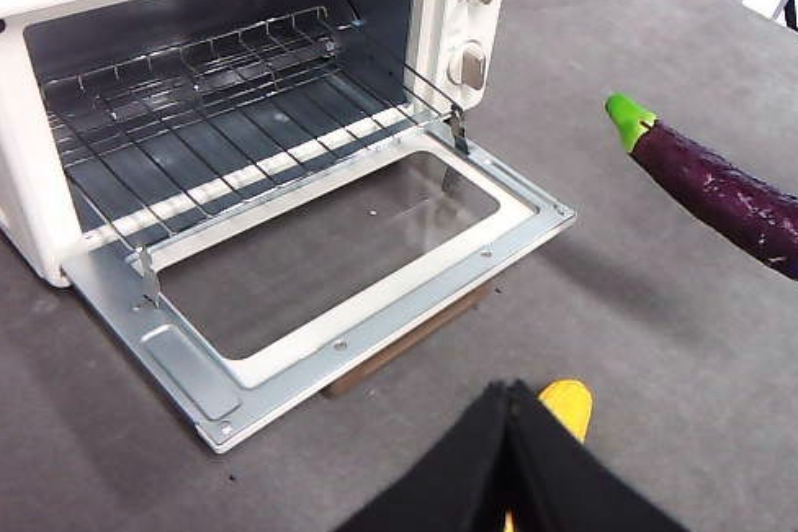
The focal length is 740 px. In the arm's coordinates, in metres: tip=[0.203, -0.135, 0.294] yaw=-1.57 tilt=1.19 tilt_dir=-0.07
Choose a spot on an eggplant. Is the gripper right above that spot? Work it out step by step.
Eggplant: pixel (731, 200)
Going straight down, the gripper lands: below the picture
Gap right in the picture ≈ 0.140 m
Gap up in the picture ≈ 0.239 m
Picture right, in the arm's axes = (cos(yaw), sin(yaw)) = (cos(-1.57), sin(-1.57)) = (0.001, -1.000)
Picture up, in the arm's axes = (-sin(yaw), cos(yaw)) = (1.000, 0.001)
Move = gap right × picture right + gap up × picture up = 0.140 × (0.001, -1.000) + 0.239 × (1.000, 0.001) = (0.239, -0.140) m
Target = tip + move = (0.203, -0.135) + (0.239, -0.140) = (0.442, -0.275) m
Length of the move = √(0.239² + (-0.140)²) = 0.277 m
Lined up (within 0.02 m)? 0.277 ≥ 0.02, so no
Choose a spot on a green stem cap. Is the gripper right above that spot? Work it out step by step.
Green stem cap: pixel (628, 120)
Going straight down, the gripper lands: below the picture
Gap right in the picture ≈ 0.092 m
Gap up in the picture ≈ 0.303 m
Picture right, in the arm's axes = (cos(yaw), sin(yaw)) = (cos(-1.57), sin(-1.57)) = (0.001, -1.000)
Picture up, in the arm's axes = (-sin(yaw), cos(yaw)) = (1.000, 0.001)
Move = gap right × picture right + gap up × picture up = 0.092 × (0.001, -1.000) + 0.303 × (1.000, 0.001) = (0.303, -0.092) m
Target = tip + move = (0.203, -0.135) + (0.303, -0.092) = (0.506, -0.227) m
Length of the move = √(0.303² + (-0.092)²) = 0.317 m
Lined up (within 0.02 m)? 0.317 ≥ 0.02, so no
